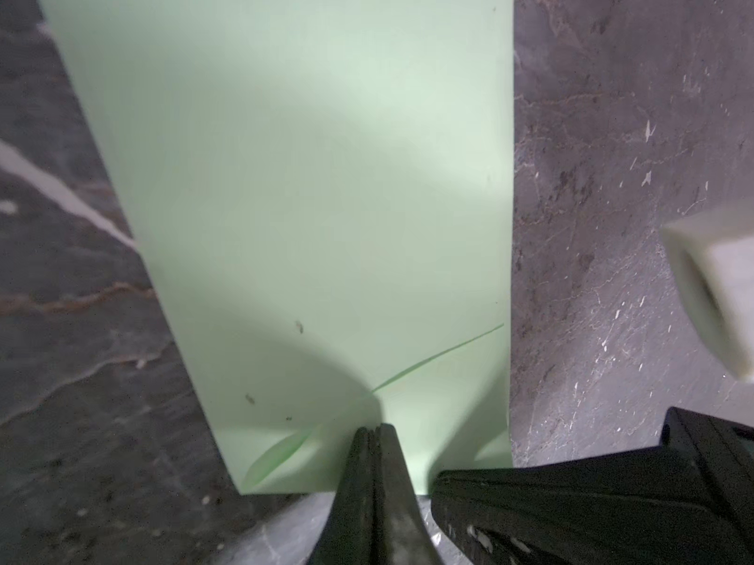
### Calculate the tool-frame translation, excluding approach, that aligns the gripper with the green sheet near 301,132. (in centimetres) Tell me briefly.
You'd move 1.5 cm to the left and 8.2 cm up.

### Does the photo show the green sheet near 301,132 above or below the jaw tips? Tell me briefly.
In the photo, the green sheet near 301,132 is above the jaw tips.

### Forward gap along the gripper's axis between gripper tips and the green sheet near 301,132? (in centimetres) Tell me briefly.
About 1.1 cm.

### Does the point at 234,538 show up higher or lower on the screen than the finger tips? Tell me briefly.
The point at 234,538 is lower in the picture.

